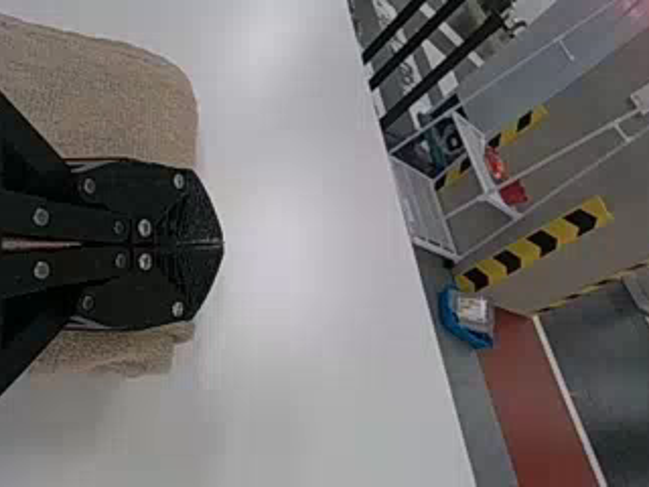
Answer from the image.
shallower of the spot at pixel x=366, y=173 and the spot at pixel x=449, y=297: The spot at pixel x=366, y=173
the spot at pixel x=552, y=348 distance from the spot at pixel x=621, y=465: 0.8m
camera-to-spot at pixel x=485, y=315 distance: 2.0m
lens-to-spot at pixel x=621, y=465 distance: 2.5m
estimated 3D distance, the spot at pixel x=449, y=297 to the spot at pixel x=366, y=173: 1.6m
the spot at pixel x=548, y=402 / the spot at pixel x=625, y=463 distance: 0.9m
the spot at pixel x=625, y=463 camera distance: 2.6m
